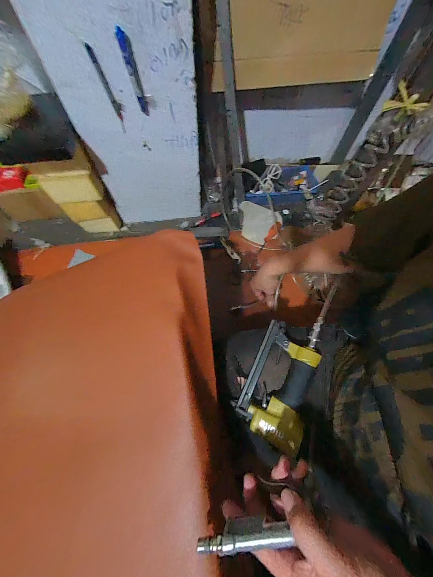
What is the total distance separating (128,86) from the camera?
1.549 ft

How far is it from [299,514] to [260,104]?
989 millimetres

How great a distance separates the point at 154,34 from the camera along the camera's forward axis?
0.417m

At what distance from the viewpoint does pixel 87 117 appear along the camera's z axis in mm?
515

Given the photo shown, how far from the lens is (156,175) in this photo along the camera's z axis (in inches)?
26.83

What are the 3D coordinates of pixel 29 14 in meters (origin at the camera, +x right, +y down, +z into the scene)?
(-0.338, -0.497, 0.369)

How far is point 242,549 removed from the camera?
0.641 ft

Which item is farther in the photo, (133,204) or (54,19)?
(133,204)

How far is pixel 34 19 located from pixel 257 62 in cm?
51.1

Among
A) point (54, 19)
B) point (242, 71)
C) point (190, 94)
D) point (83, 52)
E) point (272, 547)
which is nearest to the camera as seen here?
point (272, 547)

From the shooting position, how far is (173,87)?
1.610 feet

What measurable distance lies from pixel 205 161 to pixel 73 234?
1.948 ft

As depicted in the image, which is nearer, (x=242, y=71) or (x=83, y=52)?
(x=83, y=52)

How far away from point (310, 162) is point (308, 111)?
195mm

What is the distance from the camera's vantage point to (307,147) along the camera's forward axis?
2.850 feet

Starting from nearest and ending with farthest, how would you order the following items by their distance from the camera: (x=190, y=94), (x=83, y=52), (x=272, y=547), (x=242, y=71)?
(x=272, y=547)
(x=83, y=52)
(x=190, y=94)
(x=242, y=71)

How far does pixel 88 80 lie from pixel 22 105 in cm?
20.9

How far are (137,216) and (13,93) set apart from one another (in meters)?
0.406

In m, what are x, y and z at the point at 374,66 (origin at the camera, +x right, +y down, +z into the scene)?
(0.491, -0.690, 0.635)

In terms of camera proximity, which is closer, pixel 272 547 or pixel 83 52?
pixel 272 547

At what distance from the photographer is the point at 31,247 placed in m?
0.748

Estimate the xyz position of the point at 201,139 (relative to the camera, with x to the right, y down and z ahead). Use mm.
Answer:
(-53, -540, 741)

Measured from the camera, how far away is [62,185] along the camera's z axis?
598mm
